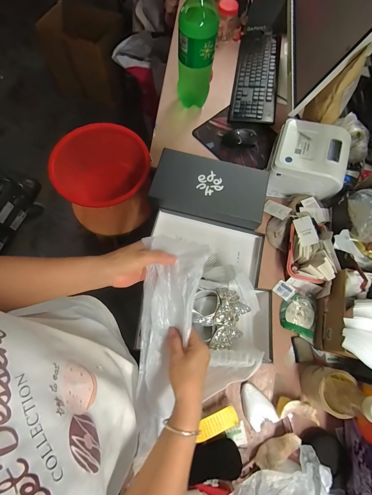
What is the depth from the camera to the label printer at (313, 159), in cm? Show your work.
Edges: (269, 160), (348, 159)
Actual size across the view ≈ 22.7 cm
Apparent size = sqrt((348 - 269)^2 + (160 - 159)^2) = 79 px
Focal length ≈ 240 px
Depth = focal length * actual size / apparent size = 240 * 22.7 / 79 = 69.0 cm
